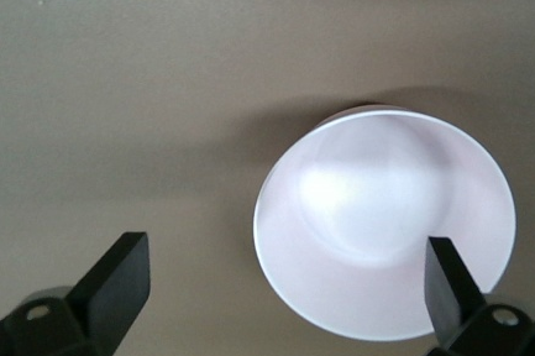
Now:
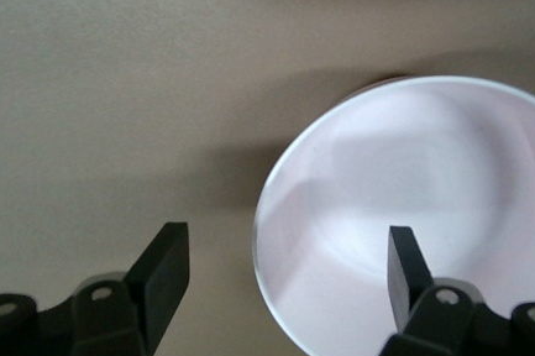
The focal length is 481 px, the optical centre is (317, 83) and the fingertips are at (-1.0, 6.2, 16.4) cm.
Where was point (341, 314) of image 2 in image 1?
[314, 279]
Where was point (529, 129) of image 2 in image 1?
[465, 154]
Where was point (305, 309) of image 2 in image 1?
[287, 273]
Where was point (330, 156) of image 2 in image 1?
[314, 162]
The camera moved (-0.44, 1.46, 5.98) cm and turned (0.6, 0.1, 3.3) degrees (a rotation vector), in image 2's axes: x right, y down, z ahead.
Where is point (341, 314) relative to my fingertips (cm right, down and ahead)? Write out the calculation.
Match in image 1: (314, 279)
Lens distortion: small
With the camera's turn undone = (314, 279) rotated by (-0.6, -0.1, -3.3) degrees = (325, 285)
Shift in y = 285 - 314 = -29 px
Pixels from centre = 285 - 83 = 202 px
Depth = (focal length × move down - pixels from centre × move ahead) / shift = (481 × 1.46 - 202 × 5.98) / (-29) = (702.26 - 1207.96) / (-29) = -505.7 / (-29) = 17.4 cm
Right of the camera = (x - centre x) × depth / focal length = (341 - 317) × 17.4 / 481 = 0.9 cm
Down from the camera = (y - centre y) × depth / focal length = (314 - 83) × 17.4 / 481 = 8.4 cm
Offset = (right, down, depth) - fingertips = (0.9, 8.4, 17.4) - (-1.0, 6.2, 16.4) = (1.9, 2.2, 1.0) cm
Would the fingertips close on that exact spot? no
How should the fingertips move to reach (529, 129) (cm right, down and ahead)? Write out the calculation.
Match in image 1: (465, 154)
Lens distortion: small
With the camera's turn undone = (465, 154) rotated by (-0.6, -0.1, -3.3) degrees = (468, 150)
Shift in x = 468 - 529 = -61 px
Pixels from centre = 468 - 317 = 151 px
Depth = (focal length × move right - pixels from centre × move ahead) / shift = (481 × (-0.44) - 151 × 5.98) / (-61) = (-211.64 - 902.98) / (-61) = -1114.62 / (-61) = 18.3 cm
Right of the camera = (x - centre x) × depth / focal length = (529 - 317) × 18.3 / 481 = 8.1 cm
Down from the camera = (y - centre y) × depth / focal length = (129 - 83) × 18.3 / 481 = 1.8 cm
Offset = (right, down, depth) - fingertips = (8.1, 1.8, 18.3) - (-1.0, 6.2, 16.4) = (9.1, -4.4, 1.9) cm
Would the fingertips close on that exact spot? no
